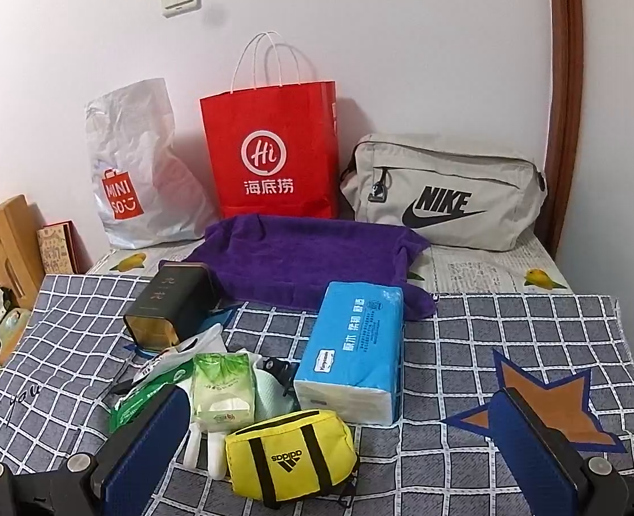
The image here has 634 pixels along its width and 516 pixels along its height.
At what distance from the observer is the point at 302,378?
29.7 cm

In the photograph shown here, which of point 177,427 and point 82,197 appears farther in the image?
point 82,197

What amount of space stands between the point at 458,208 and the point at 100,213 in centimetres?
70.2

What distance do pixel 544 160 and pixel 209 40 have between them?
0.782m

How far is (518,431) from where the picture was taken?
0.250 ft

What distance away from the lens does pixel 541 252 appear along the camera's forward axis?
0.559m

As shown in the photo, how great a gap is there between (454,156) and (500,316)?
0.300 meters

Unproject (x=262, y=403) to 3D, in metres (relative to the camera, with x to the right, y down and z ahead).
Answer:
(-0.052, 0.133, 0.301)

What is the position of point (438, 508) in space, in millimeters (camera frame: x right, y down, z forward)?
(93, 196, 212)

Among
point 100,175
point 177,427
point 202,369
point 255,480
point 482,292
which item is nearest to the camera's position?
point 177,427

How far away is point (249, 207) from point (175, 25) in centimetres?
45.8

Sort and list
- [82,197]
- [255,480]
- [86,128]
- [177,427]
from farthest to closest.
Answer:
[82,197] > [86,128] > [255,480] > [177,427]

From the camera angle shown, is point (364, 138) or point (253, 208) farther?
point (253, 208)

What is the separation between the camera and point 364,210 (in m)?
0.617

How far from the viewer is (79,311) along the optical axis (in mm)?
499

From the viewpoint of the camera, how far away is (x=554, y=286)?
0.465 metres

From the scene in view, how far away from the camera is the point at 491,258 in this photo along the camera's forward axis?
551 millimetres

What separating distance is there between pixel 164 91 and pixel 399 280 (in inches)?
21.12

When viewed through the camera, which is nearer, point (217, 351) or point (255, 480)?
point (255, 480)

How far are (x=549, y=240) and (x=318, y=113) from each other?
0.599 meters

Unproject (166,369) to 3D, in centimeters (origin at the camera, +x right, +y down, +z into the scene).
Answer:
(-15.7, 11.2, 32.8)

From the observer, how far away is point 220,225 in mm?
637

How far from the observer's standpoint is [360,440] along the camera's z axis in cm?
29.0
